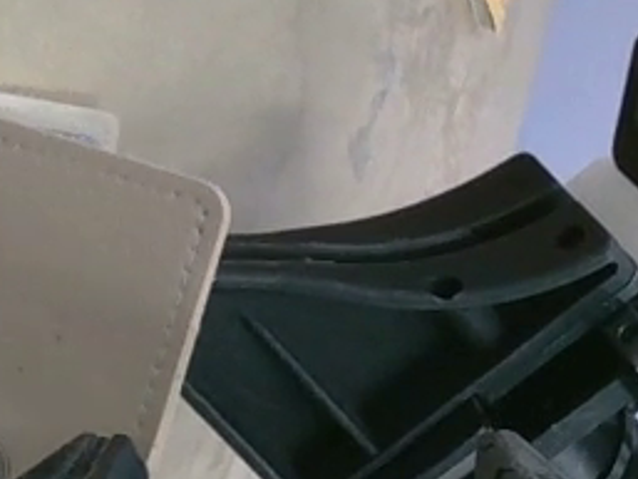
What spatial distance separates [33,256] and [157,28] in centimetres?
11.8

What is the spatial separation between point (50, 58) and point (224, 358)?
7.7 centimetres

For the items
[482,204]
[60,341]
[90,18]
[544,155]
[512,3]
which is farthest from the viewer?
[544,155]

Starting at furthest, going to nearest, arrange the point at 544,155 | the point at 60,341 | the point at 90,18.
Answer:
the point at 544,155
the point at 90,18
the point at 60,341

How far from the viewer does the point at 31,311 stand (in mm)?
170

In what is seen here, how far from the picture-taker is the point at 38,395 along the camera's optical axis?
170 millimetres

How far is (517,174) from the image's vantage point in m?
0.276

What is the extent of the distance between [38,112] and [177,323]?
0.093 m

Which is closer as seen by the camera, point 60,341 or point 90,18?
point 60,341

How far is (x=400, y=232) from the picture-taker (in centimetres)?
26.6

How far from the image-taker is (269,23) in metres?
0.335

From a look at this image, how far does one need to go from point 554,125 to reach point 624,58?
6.9 cm

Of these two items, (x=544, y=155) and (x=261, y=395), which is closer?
(x=261, y=395)

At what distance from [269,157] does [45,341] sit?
200 millimetres

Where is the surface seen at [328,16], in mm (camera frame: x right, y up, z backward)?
(4, 78, -377)

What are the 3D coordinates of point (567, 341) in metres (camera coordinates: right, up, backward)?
(0.059, -0.024, -0.250)

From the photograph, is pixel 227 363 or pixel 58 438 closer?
pixel 58 438

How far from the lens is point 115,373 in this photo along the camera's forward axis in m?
0.166

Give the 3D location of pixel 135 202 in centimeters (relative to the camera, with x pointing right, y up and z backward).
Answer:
(-2.8, 0.6, -16.5)

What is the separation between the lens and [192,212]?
0.532ft

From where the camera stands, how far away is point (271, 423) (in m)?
0.254

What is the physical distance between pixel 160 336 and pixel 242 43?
17.3cm

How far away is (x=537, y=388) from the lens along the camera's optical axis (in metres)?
0.255
